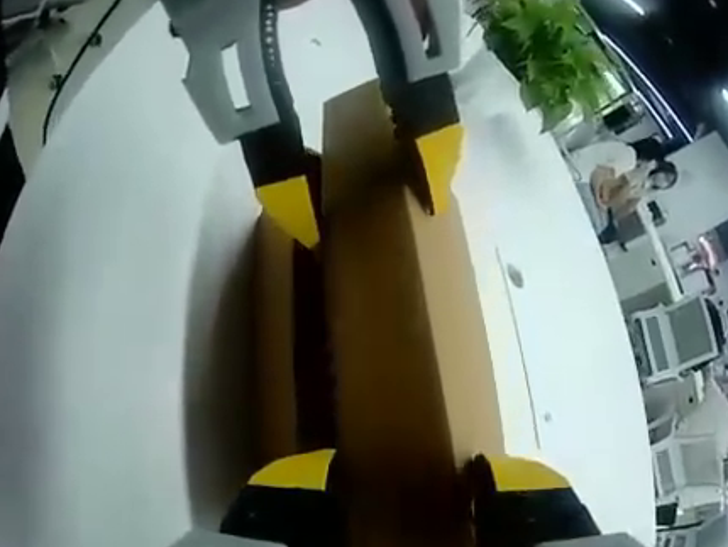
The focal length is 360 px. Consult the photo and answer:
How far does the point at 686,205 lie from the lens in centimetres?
331.0

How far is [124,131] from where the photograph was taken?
253 mm

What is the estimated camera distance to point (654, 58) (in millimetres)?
3135

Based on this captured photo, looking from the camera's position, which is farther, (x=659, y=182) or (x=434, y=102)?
(x=659, y=182)

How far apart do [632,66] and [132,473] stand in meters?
6.31

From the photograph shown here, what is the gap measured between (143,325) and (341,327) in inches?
6.60

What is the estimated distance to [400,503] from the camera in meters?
0.09

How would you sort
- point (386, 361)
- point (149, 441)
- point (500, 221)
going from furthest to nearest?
point (500, 221)
point (149, 441)
point (386, 361)

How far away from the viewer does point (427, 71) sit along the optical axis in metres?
0.13

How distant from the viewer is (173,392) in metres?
0.20

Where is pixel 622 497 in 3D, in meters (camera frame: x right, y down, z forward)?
(0.510, 0.443, 0.465)

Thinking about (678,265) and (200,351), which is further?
(678,265)

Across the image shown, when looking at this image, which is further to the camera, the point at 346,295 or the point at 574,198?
the point at 574,198

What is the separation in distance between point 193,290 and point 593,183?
100.40 inches

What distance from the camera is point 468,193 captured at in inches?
20.42

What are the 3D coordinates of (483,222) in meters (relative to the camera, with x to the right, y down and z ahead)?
(0.177, -0.077, 0.507)

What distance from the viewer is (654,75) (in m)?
3.29

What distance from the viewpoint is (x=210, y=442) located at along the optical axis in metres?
0.20

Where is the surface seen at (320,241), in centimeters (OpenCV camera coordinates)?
(-2.0, -1.5, 16.2)

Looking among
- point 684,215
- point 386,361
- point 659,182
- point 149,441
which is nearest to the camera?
point 386,361

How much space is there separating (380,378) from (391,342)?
0.041 feet

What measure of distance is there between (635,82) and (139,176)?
620.0 centimetres
